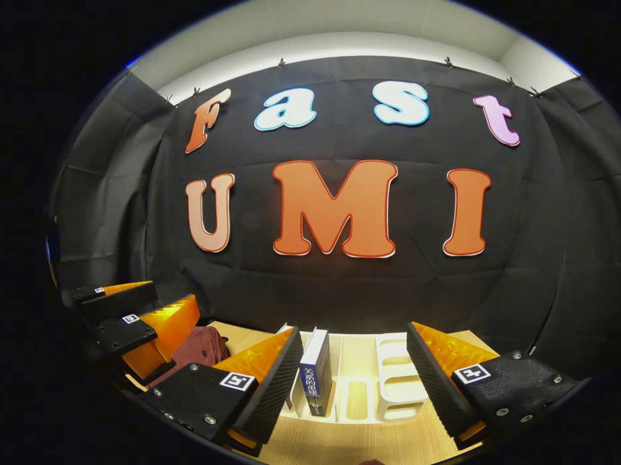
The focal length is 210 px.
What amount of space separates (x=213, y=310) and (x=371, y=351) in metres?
0.69

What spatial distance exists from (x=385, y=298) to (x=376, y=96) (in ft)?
2.43

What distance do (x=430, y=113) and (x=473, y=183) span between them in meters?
0.29

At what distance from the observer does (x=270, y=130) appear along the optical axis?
24.38 inches

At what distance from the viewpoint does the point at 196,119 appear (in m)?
0.71

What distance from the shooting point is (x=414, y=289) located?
0.55 m

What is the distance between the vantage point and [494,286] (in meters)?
0.48

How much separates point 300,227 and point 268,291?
0.28 metres

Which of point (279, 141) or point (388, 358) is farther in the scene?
point (279, 141)

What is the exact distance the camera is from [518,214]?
0.42 m

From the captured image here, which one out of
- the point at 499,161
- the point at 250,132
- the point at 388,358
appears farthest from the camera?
the point at 250,132

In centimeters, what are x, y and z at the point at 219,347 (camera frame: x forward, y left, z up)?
(48.7, 28.6, -37.3)

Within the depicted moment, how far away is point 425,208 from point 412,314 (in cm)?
39.3

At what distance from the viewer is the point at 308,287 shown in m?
0.64

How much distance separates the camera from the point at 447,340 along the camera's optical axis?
0.296 ft

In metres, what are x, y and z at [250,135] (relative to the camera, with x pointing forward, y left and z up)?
(0.641, 0.225, 0.381)

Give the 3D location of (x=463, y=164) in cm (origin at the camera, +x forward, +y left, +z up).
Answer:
(46.2, -43.5, 23.6)

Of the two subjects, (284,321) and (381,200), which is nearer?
(381,200)

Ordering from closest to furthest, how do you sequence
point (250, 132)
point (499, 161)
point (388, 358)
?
point (388, 358), point (499, 161), point (250, 132)

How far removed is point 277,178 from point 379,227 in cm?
33.8

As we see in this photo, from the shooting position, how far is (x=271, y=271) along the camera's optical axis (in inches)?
26.17

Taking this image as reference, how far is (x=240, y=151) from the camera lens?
2.139 ft

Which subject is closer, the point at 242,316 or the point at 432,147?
the point at 432,147
